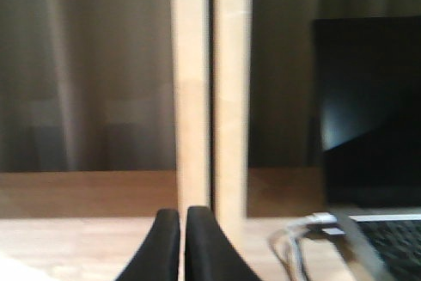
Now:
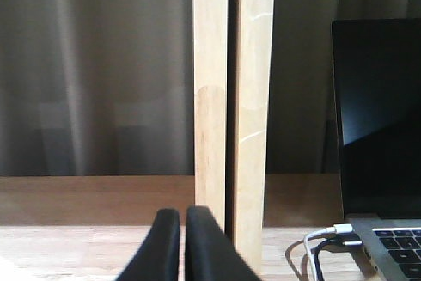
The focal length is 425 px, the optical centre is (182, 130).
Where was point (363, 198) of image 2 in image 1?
[343, 189]
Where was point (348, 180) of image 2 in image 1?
[329, 171]
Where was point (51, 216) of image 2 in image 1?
[44, 210]
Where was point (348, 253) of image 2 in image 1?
[328, 241]
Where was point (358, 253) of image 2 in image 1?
[338, 240]
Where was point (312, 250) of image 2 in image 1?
[293, 238]
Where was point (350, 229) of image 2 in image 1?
[330, 217]
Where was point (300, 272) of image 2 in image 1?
[281, 259]
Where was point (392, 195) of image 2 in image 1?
[371, 186]
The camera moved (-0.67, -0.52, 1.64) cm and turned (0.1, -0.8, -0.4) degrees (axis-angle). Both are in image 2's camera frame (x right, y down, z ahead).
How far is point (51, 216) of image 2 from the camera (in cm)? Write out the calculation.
Same point in image 1: (44, 210)
Lens distortion: small
Corrected for the turn = (44, 210) rotated by (-0.1, 0.8, 0.4) degrees = (50, 209)
Disparity in y = 209 − 216 = -7 px, too small to triangulate
Estimated depth ≈ 48.8 cm
